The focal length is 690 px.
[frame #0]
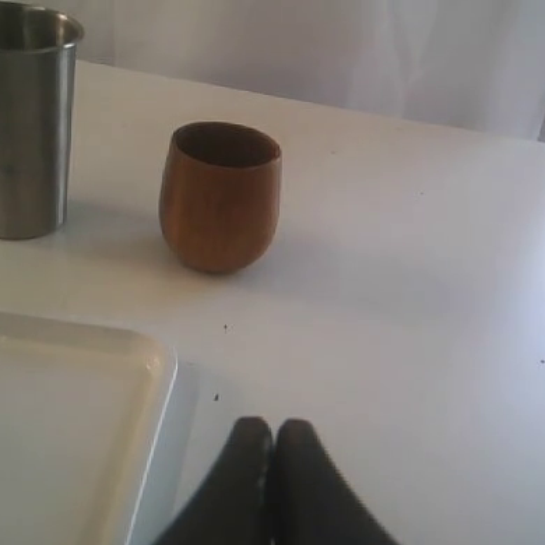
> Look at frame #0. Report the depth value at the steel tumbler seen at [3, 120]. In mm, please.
382
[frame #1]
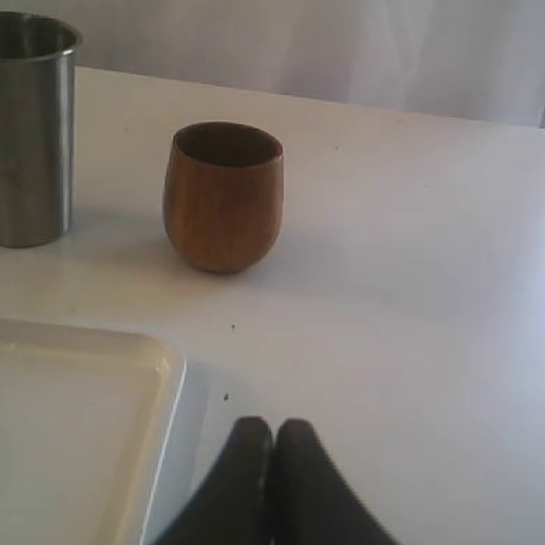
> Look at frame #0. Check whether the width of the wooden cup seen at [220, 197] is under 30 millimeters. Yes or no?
no
